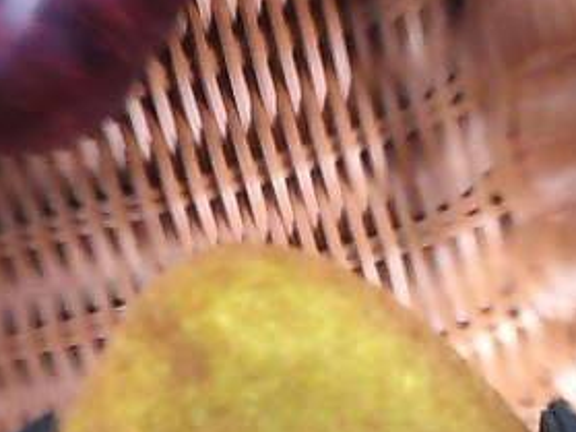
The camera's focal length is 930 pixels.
pixel x=285, y=323 distance to camera ... 111 mm
pixel x=236, y=164 distance to camera ... 190 mm
pixel x=190, y=329 distance to camera ... 110 mm
pixel x=261, y=222 distance to camera ... 191 mm
pixel x=139, y=366 distance to camera ... 111 mm
